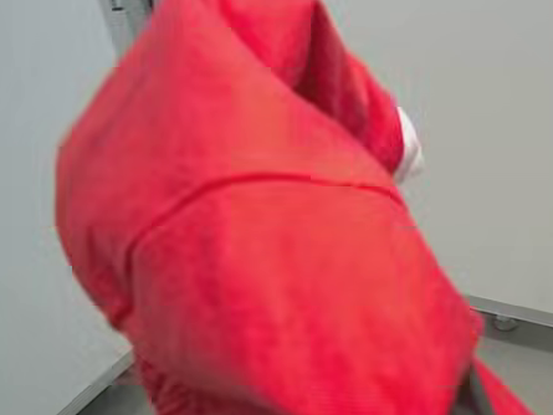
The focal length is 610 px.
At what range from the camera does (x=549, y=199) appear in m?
0.605

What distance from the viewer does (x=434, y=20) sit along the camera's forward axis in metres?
0.591

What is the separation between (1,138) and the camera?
0.596 metres

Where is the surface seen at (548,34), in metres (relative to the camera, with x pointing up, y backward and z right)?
(0.158, -0.533, 0.244)

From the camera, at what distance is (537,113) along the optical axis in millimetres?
572

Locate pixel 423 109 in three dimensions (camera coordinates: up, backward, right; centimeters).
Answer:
(10.4, -64.3, 15.5)

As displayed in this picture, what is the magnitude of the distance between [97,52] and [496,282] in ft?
1.634

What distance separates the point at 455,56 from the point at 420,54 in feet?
0.121

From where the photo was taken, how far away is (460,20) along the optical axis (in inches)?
22.62

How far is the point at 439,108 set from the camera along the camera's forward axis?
63.2 cm

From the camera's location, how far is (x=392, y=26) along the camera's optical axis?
2.031 ft

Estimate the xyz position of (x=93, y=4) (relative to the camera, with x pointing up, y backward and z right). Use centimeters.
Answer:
(19.5, -65.3, -17.3)

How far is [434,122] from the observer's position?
642 mm

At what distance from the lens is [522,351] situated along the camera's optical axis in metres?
0.722
